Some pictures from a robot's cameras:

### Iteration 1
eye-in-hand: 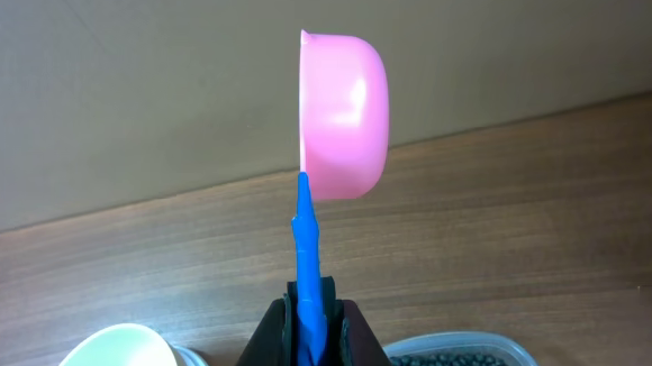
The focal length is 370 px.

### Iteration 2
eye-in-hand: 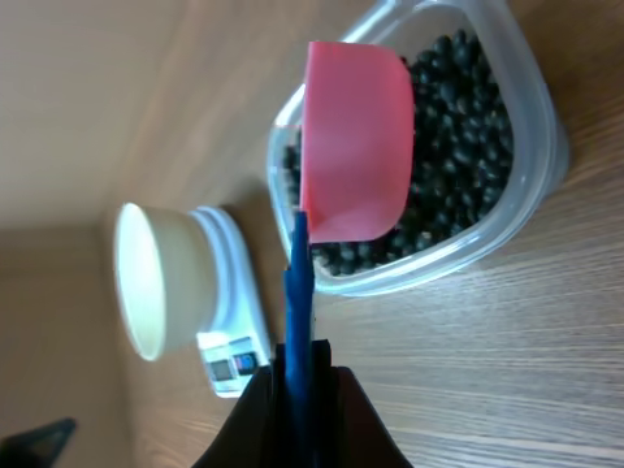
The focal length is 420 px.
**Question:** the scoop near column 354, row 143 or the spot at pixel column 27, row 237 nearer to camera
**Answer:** scoop near column 354, row 143

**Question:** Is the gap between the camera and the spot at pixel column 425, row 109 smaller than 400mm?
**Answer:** yep

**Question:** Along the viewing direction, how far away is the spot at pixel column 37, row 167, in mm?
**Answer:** 797

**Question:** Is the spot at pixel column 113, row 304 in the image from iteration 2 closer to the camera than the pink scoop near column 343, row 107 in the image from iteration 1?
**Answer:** nope

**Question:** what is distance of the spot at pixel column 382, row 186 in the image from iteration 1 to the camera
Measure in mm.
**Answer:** 533

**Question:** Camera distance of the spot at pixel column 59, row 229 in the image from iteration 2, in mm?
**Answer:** 1110

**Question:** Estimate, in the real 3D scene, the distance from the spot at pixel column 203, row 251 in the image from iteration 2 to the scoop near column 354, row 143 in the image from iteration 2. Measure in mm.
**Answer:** 319

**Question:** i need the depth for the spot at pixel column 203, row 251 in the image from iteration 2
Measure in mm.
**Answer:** 421

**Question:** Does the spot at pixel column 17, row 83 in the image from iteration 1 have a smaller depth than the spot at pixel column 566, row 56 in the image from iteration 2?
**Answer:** nope

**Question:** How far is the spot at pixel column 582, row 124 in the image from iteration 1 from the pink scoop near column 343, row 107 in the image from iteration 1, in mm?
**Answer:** 521

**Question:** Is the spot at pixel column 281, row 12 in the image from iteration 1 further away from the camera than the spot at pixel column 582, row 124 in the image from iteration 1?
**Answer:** nope

